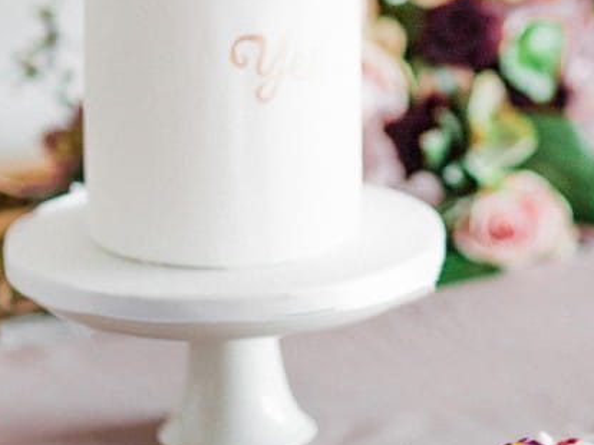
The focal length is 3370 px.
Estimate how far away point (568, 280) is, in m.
2.18
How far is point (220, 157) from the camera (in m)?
1.77
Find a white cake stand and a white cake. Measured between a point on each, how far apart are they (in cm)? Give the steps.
White cake stand: pixel (228, 310), depth ≈ 174.2 cm
White cake: pixel (221, 63), depth ≈ 176.7 cm
Difference across the image ≈ 12.7 cm
Depth difference = 176.7 - 174.2 = 2.5 cm
Straight-line distance = √(difference across the image² + depth difference²) = √(12.7² + 2.5²) = 12.9 cm
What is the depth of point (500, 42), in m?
2.24
